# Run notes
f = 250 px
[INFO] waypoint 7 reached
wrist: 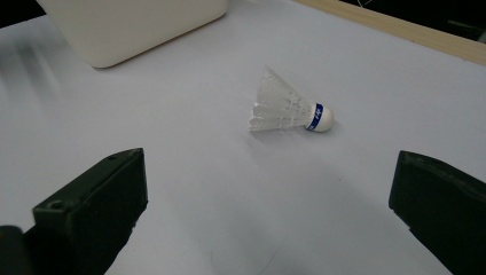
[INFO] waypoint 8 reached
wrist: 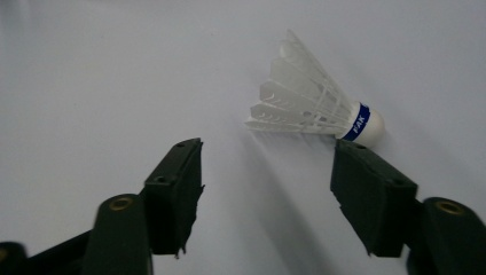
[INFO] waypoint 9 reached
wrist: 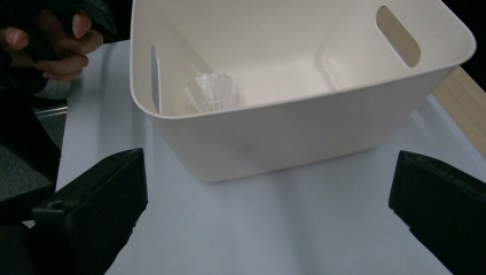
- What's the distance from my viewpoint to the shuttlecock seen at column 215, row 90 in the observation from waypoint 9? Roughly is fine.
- ~32 centimetres.
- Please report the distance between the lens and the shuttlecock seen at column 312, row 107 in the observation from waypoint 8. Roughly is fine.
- ~14 centimetres.
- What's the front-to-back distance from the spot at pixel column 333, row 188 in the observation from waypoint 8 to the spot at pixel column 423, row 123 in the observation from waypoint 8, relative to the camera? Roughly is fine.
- ~6 centimetres.
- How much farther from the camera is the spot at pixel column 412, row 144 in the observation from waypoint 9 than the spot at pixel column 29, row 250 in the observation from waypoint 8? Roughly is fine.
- 16 centimetres.
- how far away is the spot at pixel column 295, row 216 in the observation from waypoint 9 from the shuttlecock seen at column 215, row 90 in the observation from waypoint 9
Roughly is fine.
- ~18 centimetres.
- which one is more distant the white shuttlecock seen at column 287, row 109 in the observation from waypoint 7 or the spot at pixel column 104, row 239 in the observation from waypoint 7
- The white shuttlecock seen at column 287, row 109 in the observation from waypoint 7.
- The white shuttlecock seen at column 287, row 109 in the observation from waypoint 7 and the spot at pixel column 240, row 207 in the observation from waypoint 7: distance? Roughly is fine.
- ~9 centimetres.
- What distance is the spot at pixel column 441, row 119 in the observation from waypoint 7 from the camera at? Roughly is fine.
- ~24 centimetres.
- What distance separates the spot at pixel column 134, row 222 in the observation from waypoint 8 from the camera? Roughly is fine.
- ~6 centimetres.
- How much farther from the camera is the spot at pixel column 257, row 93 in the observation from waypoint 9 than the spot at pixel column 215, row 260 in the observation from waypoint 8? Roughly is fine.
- 21 centimetres.
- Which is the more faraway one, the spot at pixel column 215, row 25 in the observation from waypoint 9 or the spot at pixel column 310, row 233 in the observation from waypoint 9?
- The spot at pixel column 215, row 25 in the observation from waypoint 9.
